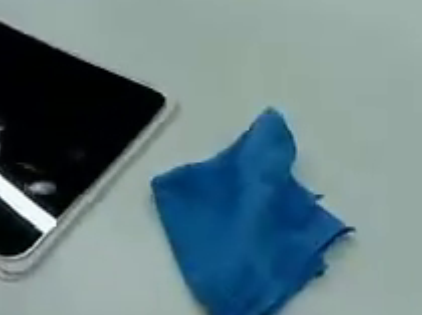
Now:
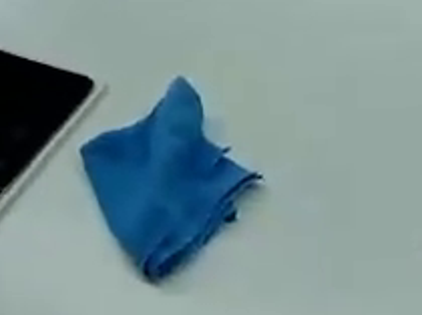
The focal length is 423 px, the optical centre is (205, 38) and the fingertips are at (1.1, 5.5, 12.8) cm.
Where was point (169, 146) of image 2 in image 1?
[261, 195]
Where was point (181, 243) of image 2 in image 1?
[269, 302]
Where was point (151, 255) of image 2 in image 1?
out of view
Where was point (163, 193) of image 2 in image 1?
[252, 246]
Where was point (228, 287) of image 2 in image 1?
out of view
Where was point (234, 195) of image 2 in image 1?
[326, 250]
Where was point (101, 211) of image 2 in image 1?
[174, 256]
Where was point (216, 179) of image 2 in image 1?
[306, 229]
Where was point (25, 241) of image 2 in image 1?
[82, 278]
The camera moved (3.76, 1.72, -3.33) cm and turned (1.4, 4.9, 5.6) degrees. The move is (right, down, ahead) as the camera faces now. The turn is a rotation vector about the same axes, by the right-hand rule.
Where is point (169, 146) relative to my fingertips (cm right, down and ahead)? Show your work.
Match in image 1: (261, 195)
Lens distortion: large, but it has little effect on this depth
With the camera's turn undone = (261, 195) rotated by (-1.4, -4.9, -5.6) degrees = (240, 201)
Disparity in x = 240 - 169 = 71 px
Pixels from centre = 240 - 205 = 35 px
Depth = (focal length * move right - pixels from centre * move ahead) / disparity = (423 * 3.76 - 35 * (-3.33)) / 71 = (1590.48 - (-116.55)) / 71 = 1707.03 / 71 = 24.0 cm
Right of the camera ≈ -2.1 cm
Down from the camera ≈ 6.3 cm
From the fingertips = (right, down, depth) - fingertips = (-2.1, 6.3, 24.0) - (1.1, 5.5, 12.8) = (-3.2, 0.8, 11.2) cm
Would the fingertips close on that exact spot? no
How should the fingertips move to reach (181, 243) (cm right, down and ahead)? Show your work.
Match in image 1: (269, 302)
Lens distortion: too large to triangulate
Estimated depth ≈ 19.5 cm
Right of the camera ≈ -1.2 cm
Down from the camera ≈ 10.3 cm
From the fingertips = (right, down, depth) - fingertips = (-1.2, 10.3, 19.5) - (1.1, 5.5, 12.8) = (-2.3, 4.8, 6.7) cm
Would the fingertips close on that exact spot? no
